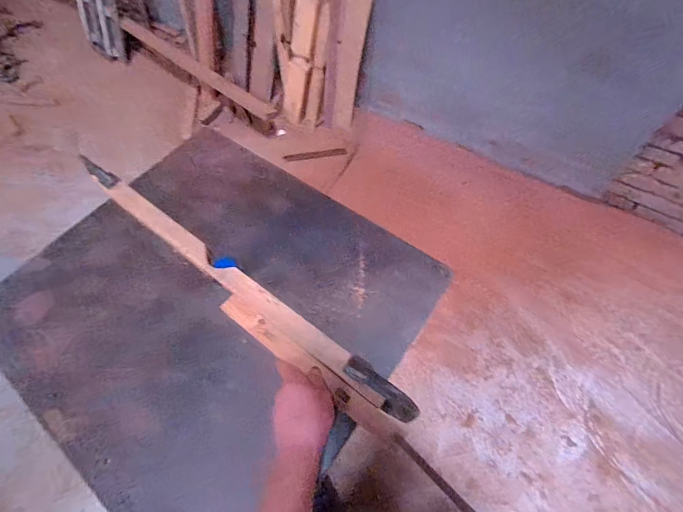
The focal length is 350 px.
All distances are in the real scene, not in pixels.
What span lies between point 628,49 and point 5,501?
96.26 inches

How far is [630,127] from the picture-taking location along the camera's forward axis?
1282mm

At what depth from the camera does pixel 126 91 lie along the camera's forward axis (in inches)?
82.93

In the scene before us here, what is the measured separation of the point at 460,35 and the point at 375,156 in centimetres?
62.2

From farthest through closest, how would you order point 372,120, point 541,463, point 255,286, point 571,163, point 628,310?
point 372,120, point 571,163, point 628,310, point 541,463, point 255,286

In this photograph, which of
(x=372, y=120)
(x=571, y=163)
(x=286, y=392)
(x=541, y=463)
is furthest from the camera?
(x=372, y=120)

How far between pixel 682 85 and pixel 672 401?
1.039 m

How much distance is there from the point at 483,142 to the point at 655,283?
0.898 m

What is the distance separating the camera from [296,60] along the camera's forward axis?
1.617m

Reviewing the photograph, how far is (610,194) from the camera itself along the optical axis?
57.88 inches

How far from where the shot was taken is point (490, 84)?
57.71 inches

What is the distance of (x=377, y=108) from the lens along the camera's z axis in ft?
5.589

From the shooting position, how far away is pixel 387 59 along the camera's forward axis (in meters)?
1.543

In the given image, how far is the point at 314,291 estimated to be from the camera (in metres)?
0.582

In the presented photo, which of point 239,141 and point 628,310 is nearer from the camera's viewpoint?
point 628,310

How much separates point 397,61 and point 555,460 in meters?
1.638

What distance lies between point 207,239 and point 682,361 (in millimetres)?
1637

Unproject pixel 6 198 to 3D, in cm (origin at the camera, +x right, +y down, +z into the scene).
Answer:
(-167.5, -29.0, 174.4)

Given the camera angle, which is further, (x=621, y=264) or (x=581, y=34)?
(x=621, y=264)

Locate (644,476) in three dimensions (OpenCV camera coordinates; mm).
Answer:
(951, 694, 1095)

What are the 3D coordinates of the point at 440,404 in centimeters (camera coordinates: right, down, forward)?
(34.6, 51.8, 121.9)

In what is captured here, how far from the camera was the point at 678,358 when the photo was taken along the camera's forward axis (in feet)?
4.102

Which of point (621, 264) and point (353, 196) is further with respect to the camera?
point (353, 196)
